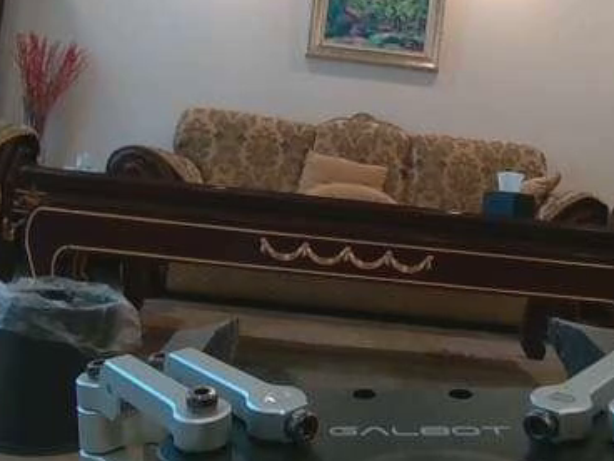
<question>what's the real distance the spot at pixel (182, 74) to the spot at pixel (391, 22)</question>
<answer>1.3 m.</answer>
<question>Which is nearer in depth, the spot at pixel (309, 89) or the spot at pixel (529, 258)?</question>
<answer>The spot at pixel (529, 258).</answer>
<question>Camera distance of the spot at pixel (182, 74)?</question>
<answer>4.0 m.</answer>
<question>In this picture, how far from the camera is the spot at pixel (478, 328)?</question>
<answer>3.0 m.</answer>
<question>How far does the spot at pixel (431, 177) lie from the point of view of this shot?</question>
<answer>3.6 m.</answer>
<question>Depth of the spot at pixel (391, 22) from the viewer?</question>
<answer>3.9 m.</answer>
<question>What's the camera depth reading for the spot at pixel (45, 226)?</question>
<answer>1.8 m.</answer>
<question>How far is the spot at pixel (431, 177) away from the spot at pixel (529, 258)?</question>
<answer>1.9 m.</answer>
